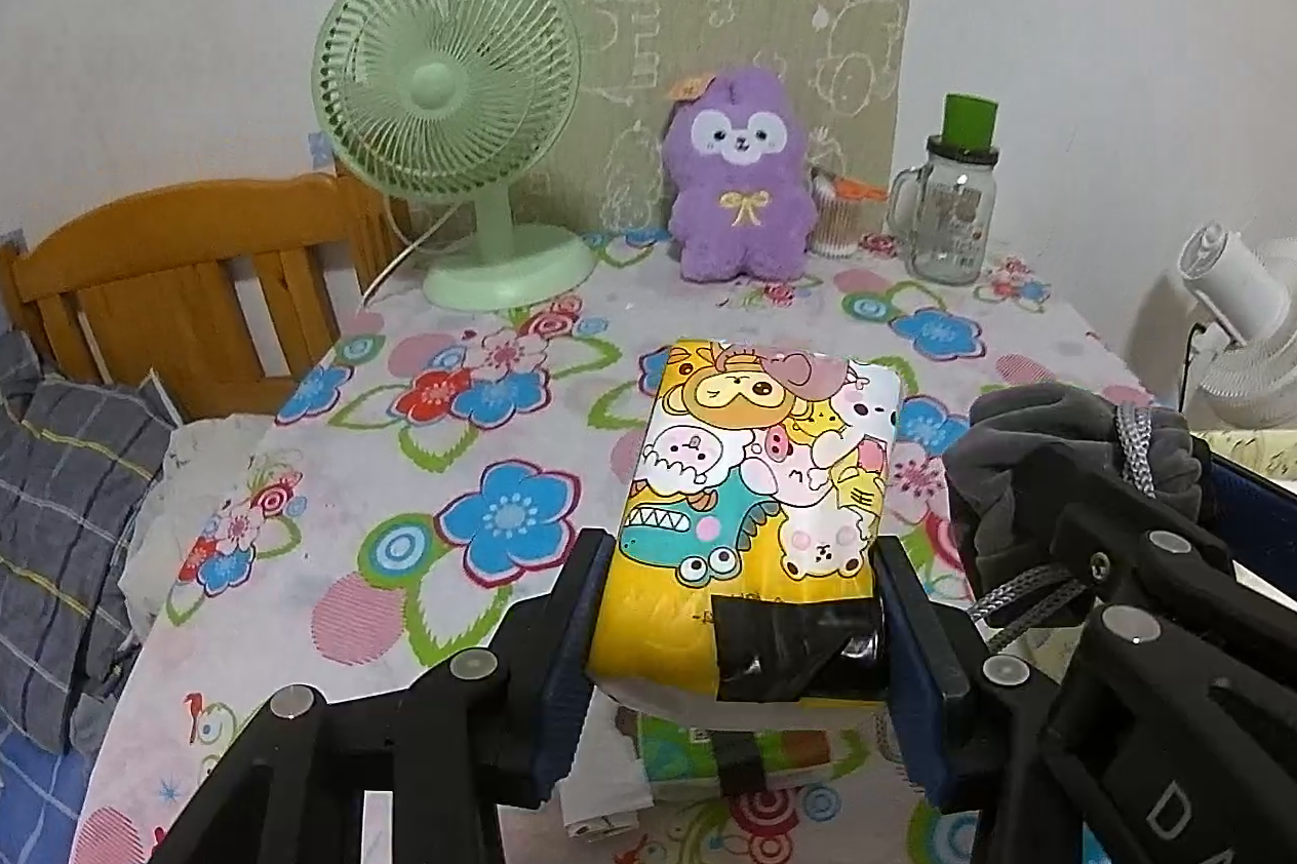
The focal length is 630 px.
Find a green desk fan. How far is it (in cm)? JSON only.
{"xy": [452, 118], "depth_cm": 40.3}
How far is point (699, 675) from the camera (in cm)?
9.3
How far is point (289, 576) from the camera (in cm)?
28.2
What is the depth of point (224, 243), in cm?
60.5
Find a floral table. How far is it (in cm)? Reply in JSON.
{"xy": [482, 405], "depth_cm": 42.2}
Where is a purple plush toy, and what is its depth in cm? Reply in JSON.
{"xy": [739, 180], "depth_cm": 56.3}
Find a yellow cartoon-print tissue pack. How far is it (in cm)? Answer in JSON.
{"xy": [759, 477], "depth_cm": 11.6}
